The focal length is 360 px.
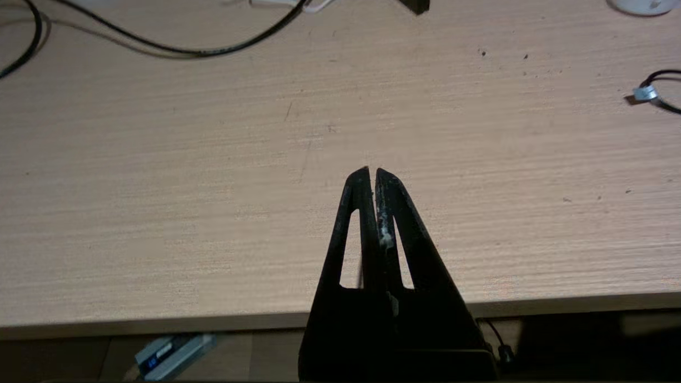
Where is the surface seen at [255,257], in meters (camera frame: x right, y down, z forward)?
(-0.059, 0.045, 0.248)

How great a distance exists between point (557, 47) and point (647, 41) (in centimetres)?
7.5

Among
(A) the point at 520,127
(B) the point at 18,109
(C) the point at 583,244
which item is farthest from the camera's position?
(B) the point at 18,109

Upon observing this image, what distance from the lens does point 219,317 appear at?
0.768 feet

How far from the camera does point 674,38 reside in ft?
1.032

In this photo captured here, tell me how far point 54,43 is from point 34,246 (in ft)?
0.885

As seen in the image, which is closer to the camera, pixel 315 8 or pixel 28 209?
pixel 28 209

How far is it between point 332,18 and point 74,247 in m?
0.312

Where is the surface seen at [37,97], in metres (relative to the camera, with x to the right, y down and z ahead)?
(-0.306, -0.095, 0.362)

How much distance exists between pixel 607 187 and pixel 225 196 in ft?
0.899

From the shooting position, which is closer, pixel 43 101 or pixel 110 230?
pixel 110 230

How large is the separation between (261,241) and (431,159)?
0.140 m

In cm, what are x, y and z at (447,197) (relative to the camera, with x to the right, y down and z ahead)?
(7.6, 0.5, 25.7)

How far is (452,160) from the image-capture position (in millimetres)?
273

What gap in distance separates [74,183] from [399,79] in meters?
0.290

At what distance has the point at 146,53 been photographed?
38.1cm

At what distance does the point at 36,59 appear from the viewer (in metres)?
0.398

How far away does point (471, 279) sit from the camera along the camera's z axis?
225 millimetres

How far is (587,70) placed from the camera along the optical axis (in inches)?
12.05

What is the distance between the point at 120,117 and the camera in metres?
0.335

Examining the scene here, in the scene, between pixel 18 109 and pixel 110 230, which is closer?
pixel 110 230

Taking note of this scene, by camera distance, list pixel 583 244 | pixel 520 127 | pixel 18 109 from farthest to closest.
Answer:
pixel 18 109 > pixel 520 127 > pixel 583 244

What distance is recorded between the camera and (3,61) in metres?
0.404
